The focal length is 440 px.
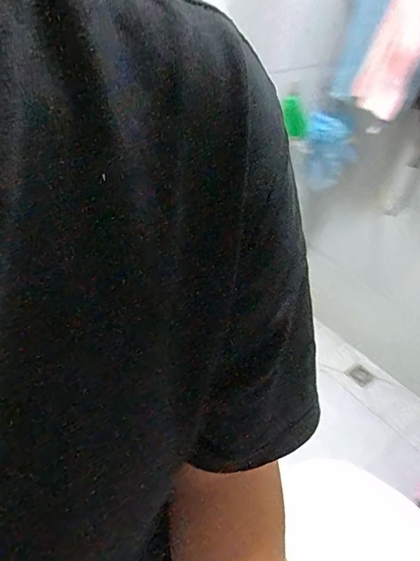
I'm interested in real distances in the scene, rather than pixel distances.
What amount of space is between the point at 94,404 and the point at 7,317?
0.090m

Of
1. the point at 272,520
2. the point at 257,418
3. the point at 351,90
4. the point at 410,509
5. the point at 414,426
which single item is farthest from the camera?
the point at 414,426

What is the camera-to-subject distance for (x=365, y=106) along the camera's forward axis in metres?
1.290

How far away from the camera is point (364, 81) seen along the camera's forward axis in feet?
4.234

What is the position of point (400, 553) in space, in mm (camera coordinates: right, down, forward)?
(442, 632, 1006)

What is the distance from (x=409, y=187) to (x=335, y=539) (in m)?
1.039

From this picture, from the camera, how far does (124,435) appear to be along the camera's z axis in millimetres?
338

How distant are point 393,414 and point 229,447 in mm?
1551

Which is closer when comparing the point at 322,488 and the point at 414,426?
the point at 322,488

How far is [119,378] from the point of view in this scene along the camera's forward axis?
332 mm

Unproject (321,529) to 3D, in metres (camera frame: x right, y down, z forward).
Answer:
(0.283, 0.632, 1.111)

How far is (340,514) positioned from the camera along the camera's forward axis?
1.113 meters

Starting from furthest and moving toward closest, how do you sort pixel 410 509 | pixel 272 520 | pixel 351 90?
1. pixel 351 90
2. pixel 410 509
3. pixel 272 520

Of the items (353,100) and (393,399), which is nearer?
(353,100)

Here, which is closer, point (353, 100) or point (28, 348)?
point (28, 348)

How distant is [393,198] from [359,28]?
539 millimetres

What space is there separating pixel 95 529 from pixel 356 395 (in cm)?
158.2

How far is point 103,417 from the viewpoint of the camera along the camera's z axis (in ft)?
1.104

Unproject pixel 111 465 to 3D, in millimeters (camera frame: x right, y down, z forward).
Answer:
(-75, 141, 339)

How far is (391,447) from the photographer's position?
155.0 cm

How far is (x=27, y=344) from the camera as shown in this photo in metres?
0.321

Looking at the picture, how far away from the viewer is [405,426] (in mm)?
1616

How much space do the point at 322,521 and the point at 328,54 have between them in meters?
1.326
